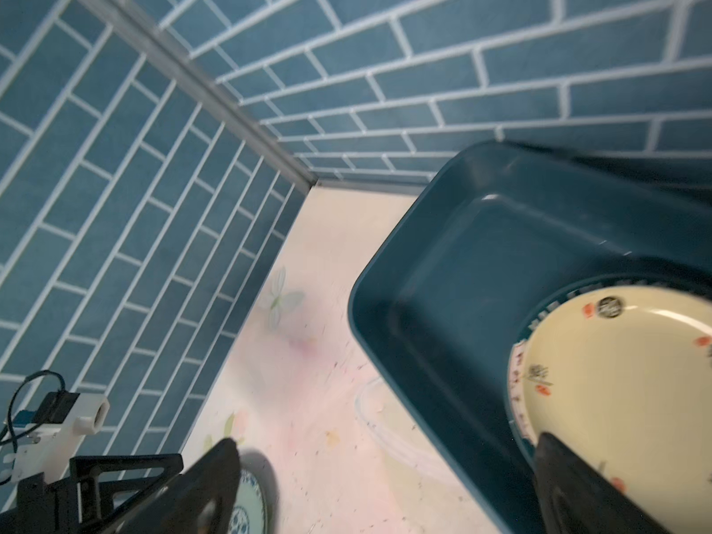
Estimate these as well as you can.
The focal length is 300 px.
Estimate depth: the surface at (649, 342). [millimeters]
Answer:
210 mm from the camera.
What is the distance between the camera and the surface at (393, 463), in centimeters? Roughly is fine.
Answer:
The surface at (393, 463) sits about 32 cm away.
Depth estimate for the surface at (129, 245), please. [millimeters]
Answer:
It's about 484 mm away.
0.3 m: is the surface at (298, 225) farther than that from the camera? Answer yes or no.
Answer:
Yes
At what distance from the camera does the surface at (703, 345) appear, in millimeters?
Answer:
Approximately 188 mm.
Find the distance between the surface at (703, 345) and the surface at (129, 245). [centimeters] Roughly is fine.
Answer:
My estimate is 66 cm.
